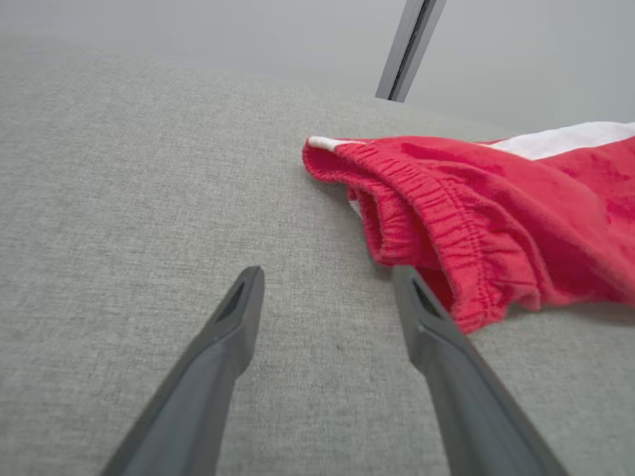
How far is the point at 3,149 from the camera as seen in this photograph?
6.77 inches

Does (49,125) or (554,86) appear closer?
(49,125)

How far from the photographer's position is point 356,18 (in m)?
0.588

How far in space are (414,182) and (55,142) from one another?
19.4cm

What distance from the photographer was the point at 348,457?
0.335ft

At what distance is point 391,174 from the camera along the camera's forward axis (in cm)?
15.4

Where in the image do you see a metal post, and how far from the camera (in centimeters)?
(409, 46), 64.0 centimeters

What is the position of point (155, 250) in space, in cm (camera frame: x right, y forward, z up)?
(-7.0, 14.3, -0.5)

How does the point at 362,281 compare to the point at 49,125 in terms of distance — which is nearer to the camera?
the point at 362,281

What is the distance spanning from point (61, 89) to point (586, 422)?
14.09 inches

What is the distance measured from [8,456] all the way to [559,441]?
7.46 inches

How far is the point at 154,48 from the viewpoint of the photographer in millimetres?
608

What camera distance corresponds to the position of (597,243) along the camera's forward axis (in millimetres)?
152

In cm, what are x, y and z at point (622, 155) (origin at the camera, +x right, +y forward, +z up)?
(22.1, 21.8, 6.1)

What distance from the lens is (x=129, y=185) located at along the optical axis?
16.8cm

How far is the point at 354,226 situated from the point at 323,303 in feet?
0.180

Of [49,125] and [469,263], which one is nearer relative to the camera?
[469,263]

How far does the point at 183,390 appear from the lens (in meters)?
0.064
